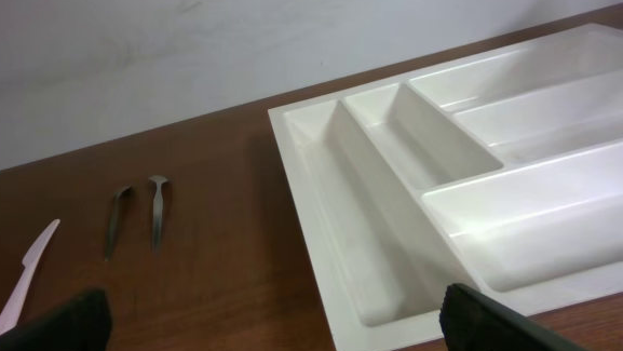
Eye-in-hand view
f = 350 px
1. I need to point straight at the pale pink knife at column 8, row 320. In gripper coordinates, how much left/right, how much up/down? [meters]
0.258 m left and 0.193 m down
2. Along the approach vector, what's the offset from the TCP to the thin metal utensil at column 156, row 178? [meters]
0.357 m
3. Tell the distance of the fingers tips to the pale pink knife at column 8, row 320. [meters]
0.363 m
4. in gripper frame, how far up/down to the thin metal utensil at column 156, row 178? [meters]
0.135 m down
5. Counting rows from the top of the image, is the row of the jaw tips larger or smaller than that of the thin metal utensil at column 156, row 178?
larger
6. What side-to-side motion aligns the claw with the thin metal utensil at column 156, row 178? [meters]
0.167 m left
